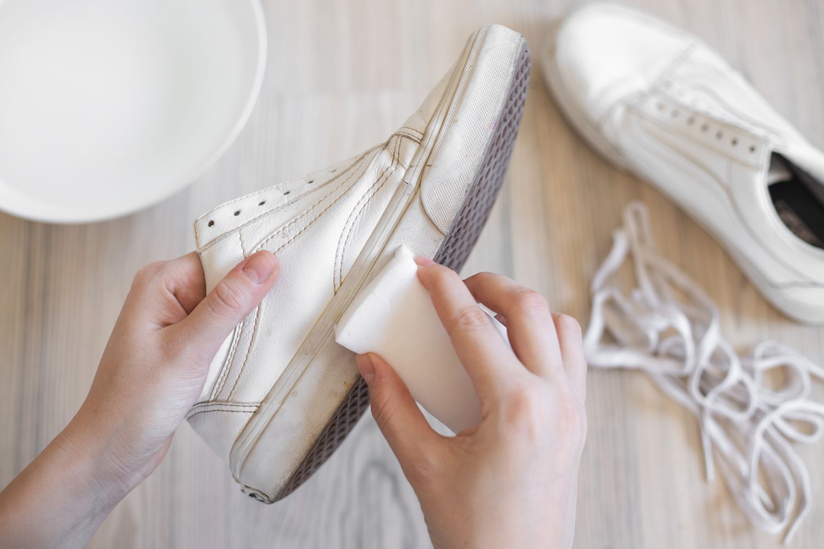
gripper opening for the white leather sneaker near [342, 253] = 108 mm
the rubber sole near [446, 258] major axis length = 260 mm
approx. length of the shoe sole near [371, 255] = 254 mm
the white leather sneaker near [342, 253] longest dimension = 246 mm
